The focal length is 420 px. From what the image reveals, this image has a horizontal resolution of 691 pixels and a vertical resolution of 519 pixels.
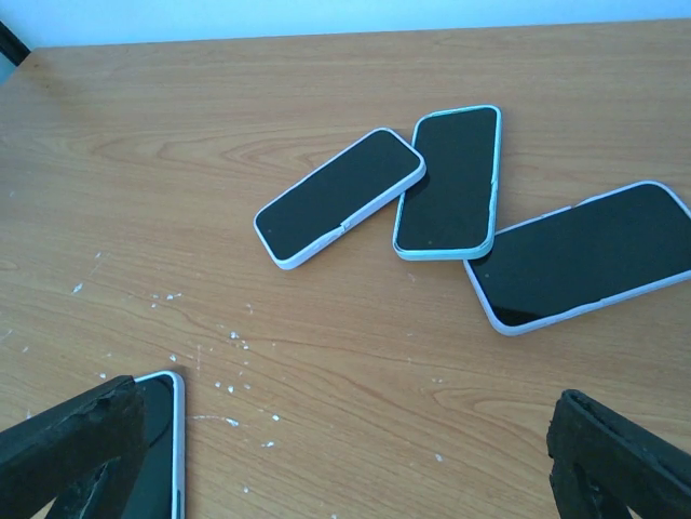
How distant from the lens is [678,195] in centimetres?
30.4

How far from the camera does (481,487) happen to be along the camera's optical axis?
25.0 centimetres

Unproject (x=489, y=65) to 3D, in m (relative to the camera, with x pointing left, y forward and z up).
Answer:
(-0.144, 0.418, 0.191)

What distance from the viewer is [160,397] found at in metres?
0.323

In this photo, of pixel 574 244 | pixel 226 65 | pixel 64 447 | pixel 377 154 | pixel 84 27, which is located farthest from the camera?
pixel 84 27

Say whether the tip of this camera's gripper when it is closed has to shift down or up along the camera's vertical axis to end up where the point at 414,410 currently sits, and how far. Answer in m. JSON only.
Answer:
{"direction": "down", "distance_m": 0.069}

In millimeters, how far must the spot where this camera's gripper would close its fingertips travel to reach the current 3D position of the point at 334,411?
212

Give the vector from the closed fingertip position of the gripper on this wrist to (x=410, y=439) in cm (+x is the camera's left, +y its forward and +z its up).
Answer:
(-4.1, 17.7, -8.5)

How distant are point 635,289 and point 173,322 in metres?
0.353

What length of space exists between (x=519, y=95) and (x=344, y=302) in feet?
0.828

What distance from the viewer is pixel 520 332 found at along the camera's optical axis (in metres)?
0.279

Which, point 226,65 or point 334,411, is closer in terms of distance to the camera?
point 334,411

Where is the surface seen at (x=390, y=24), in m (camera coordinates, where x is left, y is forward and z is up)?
(-0.053, 0.495, 0.275)

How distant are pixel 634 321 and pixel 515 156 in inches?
6.28

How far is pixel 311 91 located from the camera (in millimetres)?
472

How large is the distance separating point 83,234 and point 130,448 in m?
0.443

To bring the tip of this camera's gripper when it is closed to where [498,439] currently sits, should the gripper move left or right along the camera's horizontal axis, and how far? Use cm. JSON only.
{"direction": "right", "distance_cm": 9.3}

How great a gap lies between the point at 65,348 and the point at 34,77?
532 mm

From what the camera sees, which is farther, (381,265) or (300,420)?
(381,265)

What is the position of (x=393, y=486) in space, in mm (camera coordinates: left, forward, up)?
(-30, 262, -143)

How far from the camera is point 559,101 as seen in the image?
0.374 meters

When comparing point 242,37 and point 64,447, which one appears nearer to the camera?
point 64,447

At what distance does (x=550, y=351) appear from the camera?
0.276 meters

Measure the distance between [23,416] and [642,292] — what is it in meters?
0.493

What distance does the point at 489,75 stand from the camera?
41.1 cm

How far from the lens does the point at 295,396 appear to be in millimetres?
307

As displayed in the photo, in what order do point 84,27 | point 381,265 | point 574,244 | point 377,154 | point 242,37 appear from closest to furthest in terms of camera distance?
point 574,244 → point 381,265 → point 377,154 → point 242,37 → point 84,27
